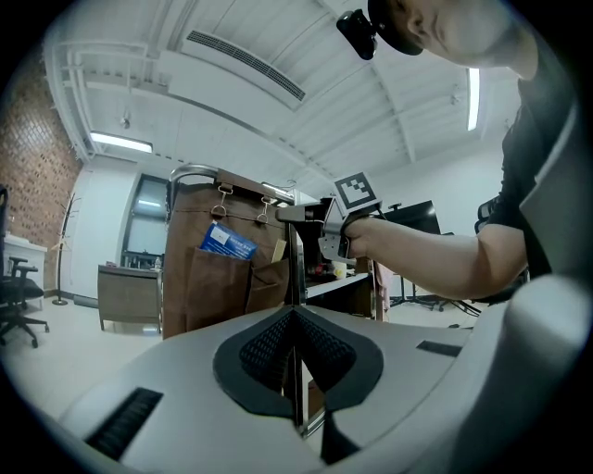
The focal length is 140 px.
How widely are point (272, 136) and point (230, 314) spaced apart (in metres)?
2.70

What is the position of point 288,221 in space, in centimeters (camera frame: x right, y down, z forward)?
(-1.2, -2.7, 26.3)

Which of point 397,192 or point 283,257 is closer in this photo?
point 283,257

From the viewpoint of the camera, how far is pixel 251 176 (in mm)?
3089

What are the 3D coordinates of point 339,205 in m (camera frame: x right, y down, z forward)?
(0.070, -0.048, 0.211)

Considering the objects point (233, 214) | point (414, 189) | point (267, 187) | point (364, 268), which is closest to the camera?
point (233, 214)

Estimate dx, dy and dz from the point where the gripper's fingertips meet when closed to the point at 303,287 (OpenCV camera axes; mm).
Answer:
(15, 87, 254)

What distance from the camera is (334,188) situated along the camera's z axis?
217 millimetres

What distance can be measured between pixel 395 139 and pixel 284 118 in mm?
2113

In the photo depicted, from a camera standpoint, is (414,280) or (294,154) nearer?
(414,280)

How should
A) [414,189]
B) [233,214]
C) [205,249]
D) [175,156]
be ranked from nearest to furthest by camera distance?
[205,249]
[233,214]
[175,156]
[414,189]

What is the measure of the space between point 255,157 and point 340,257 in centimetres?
290.9

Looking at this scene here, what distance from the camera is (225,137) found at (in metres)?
1.90

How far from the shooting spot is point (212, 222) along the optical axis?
24.1 cm

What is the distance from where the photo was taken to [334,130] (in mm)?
2037

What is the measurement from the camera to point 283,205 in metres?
0.41

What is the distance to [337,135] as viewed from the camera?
2152 millimetres

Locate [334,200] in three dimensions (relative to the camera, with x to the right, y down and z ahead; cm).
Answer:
(6.4, -5.7, 21.6)

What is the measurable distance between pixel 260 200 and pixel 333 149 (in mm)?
2834

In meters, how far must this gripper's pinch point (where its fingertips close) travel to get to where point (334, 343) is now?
0.05

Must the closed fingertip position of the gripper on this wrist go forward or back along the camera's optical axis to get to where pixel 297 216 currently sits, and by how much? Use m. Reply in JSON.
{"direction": "forward", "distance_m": 0.138}

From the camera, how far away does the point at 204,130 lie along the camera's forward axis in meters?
1.68

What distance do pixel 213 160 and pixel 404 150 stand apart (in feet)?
12.97

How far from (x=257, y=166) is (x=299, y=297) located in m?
3.03

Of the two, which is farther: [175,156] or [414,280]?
[175,156]

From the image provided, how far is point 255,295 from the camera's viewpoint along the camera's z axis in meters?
0.26

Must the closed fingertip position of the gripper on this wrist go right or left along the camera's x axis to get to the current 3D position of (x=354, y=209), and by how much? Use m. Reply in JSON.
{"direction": "right", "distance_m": 0.083}
